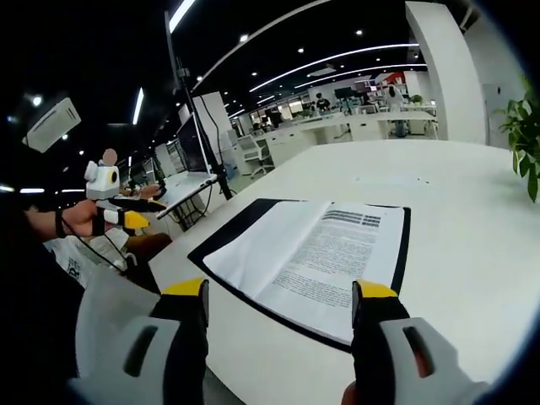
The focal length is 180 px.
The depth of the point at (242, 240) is 42 centimeters.
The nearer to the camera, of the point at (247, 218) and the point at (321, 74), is the point at (247, 218).
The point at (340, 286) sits 23 centimeters from the camera.
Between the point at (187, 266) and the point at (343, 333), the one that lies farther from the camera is the point at (187, 266).
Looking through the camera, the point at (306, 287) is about 25 centimeters away.
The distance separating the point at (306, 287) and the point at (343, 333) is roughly 10 centimeters.
